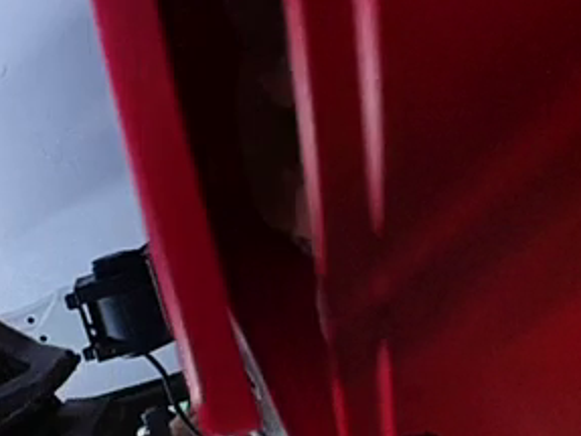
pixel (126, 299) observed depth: 566 millimeters.
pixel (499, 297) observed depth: 100 millimeters.
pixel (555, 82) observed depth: 80 millimeters.
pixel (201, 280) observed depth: 129 millimeters.
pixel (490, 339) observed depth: 105 millimeters.
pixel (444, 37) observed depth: 72 millimeters.
